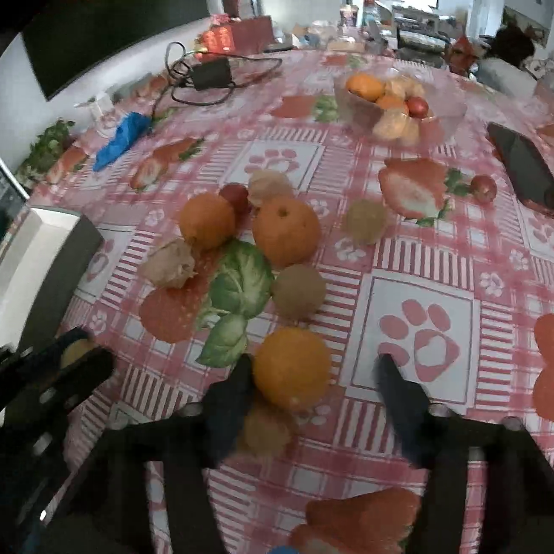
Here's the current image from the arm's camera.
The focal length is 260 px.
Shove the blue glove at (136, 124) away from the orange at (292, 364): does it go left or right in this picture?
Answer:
left
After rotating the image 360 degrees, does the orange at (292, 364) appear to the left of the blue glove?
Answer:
no
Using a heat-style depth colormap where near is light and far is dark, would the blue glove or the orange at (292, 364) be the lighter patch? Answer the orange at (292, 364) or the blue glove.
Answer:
the orange
